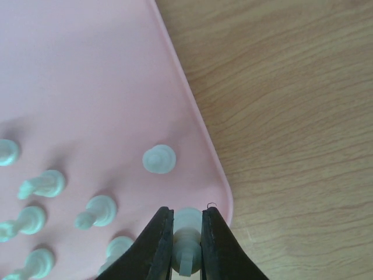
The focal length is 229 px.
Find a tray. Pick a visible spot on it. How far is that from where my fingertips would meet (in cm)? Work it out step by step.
Where the fingertips would meet: at (189, 220), depth ≈ 9.5 cm
Tray: at (88, 70), depth ≈ 15.9 cm
Forward = object depth − fingertip depth = 15.9 − 9.5 = 6.4 cm
Right of the fingertips ≈ -7.0 cm
Down from the fingertips ≈ -8.2 cm
Distance = √(forward² + right² + down²) = √(6.4² + (-7.0)² + (-8.2)²) = 12.5 cm
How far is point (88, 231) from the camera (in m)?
0.151
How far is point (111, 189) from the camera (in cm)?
15.3
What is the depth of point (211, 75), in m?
0.161
